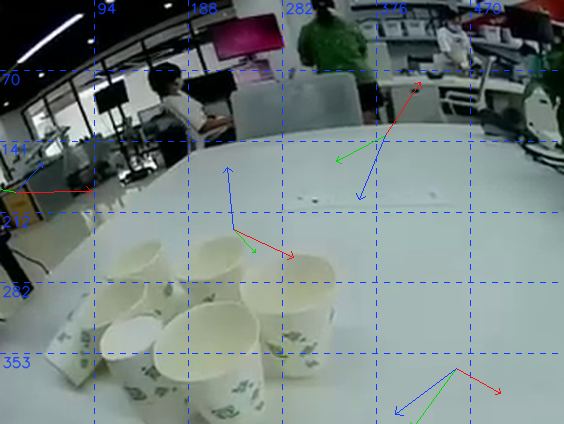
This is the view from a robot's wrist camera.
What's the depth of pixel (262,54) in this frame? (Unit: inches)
103 inches
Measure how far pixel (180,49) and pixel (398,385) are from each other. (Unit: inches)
191 inches
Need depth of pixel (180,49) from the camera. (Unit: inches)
165 inches
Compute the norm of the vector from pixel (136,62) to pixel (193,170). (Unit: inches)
168 inches
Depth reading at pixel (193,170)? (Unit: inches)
38 inches
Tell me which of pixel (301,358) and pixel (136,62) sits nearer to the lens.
Pixel (301,358)
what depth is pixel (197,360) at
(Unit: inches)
8 inches
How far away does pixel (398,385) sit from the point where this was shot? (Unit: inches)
9 inches
